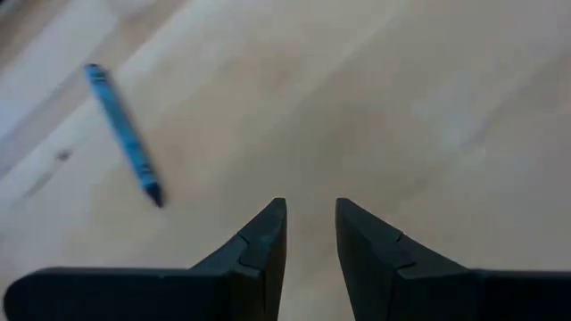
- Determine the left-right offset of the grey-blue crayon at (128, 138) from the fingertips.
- 9.9 centimeters to the left.
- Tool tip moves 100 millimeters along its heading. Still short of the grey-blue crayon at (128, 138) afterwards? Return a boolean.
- False
